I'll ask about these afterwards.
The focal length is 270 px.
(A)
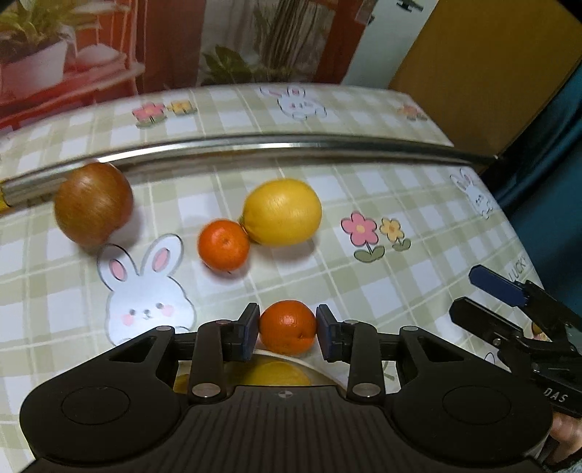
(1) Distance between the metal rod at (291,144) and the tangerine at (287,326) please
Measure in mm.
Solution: 191
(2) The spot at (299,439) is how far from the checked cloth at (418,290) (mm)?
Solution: 238
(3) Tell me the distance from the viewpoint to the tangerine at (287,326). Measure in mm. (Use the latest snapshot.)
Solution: 131
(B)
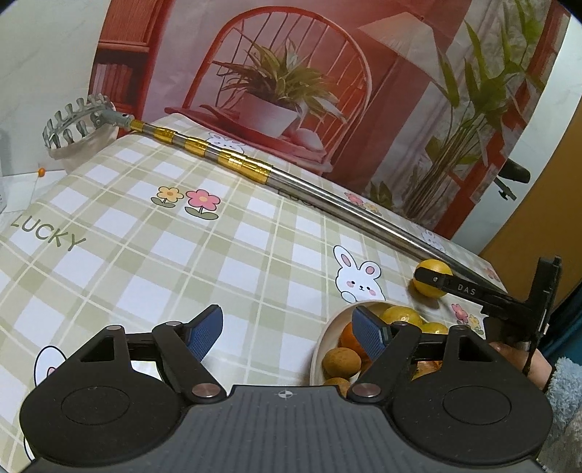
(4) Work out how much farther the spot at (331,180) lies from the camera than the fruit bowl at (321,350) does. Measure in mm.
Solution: 539
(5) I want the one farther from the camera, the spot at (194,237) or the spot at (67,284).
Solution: spot at (194,237)
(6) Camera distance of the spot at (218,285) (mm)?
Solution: 228
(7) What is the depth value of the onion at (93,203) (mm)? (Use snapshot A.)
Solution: 151
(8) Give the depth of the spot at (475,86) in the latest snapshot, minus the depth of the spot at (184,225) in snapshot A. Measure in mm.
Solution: 300
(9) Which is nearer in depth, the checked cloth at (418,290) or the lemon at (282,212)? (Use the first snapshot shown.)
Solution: lemon
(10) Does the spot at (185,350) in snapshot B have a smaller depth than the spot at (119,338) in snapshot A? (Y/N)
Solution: Y.
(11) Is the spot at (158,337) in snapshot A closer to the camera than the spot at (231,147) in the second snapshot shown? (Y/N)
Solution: Y.
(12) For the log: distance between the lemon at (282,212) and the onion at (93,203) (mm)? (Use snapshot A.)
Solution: 135
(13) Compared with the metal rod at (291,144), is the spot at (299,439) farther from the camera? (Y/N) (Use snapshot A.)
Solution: N.
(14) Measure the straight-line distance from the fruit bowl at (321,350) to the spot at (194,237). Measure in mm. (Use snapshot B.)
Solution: 157
